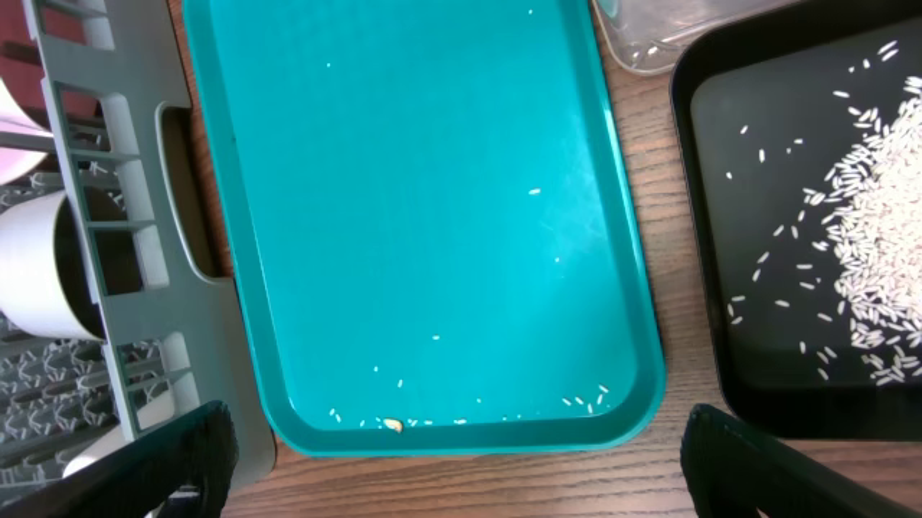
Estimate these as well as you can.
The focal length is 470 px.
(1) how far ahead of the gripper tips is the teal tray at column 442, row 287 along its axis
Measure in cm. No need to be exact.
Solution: Approximately 20 centimeters.
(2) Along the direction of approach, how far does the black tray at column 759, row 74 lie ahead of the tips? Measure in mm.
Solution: Approximately 178 millimeters.
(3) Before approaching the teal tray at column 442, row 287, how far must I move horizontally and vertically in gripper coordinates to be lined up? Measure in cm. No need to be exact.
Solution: 1 centimeter left; 8 centimeters down.
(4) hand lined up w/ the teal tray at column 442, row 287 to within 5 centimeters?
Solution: No.
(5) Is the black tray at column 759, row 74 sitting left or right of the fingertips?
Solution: Right.
